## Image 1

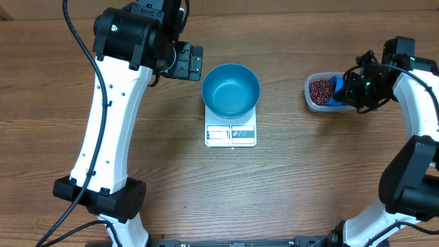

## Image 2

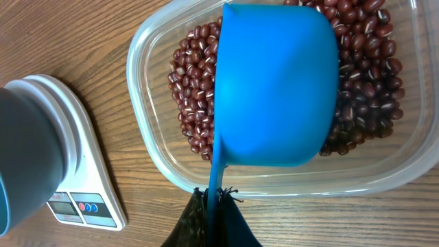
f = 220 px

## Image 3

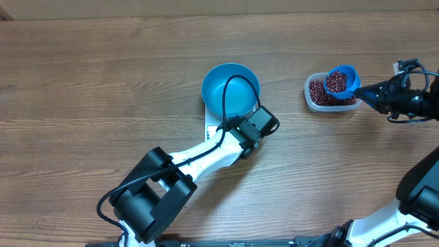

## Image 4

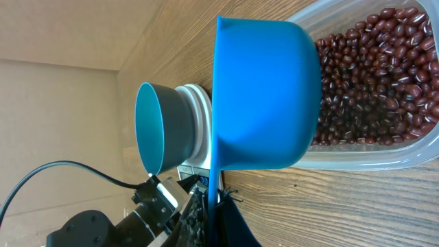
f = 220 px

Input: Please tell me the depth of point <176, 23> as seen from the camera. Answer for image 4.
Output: 20.3 in
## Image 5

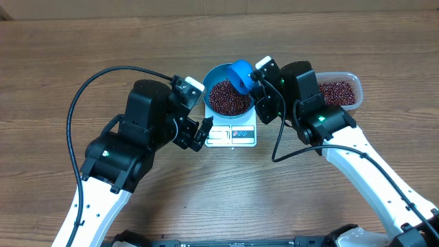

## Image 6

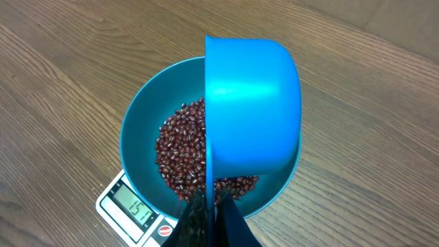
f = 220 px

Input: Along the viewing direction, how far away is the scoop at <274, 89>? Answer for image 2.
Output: 3.5 in
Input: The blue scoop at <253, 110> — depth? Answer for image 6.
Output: 3.9 in
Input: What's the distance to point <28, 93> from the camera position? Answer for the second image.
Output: 9.7 in
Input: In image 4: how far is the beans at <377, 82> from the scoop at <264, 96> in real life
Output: 4.7 in
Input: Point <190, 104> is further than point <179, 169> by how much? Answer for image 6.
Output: 1.6 in
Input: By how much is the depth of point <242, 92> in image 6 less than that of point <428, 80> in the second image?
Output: 1.6 in
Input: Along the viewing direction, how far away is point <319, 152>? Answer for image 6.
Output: 11.8 in
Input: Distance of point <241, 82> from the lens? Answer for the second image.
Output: 3.5 in
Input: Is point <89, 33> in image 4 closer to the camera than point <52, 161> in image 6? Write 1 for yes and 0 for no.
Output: 0
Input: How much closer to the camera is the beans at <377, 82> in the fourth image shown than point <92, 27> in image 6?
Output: 9.8 in
